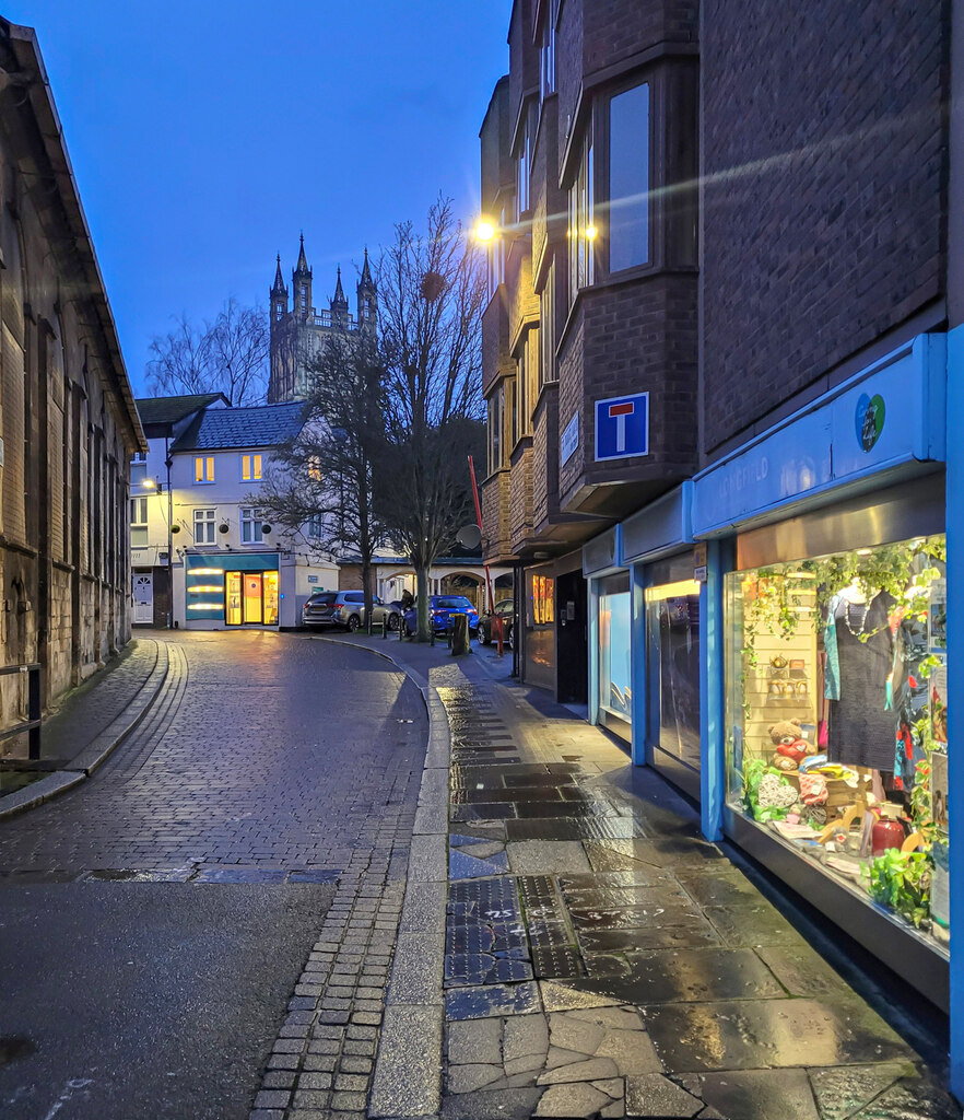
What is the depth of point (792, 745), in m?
5.566
